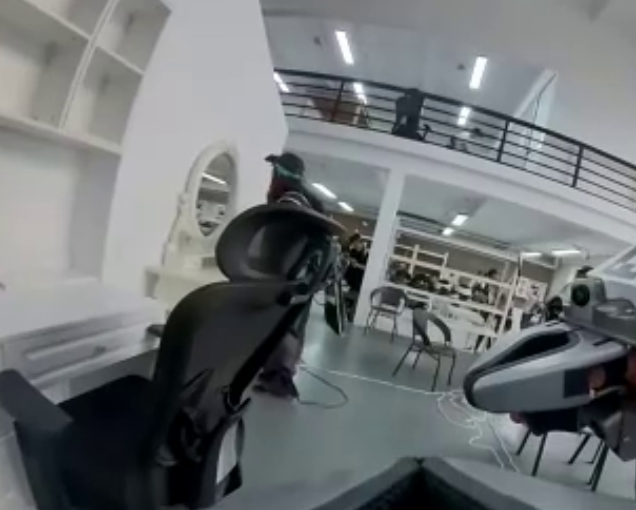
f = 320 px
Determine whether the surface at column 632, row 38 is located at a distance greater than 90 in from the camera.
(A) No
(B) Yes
B
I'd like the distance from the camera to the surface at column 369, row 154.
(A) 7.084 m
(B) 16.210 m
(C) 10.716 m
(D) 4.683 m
D
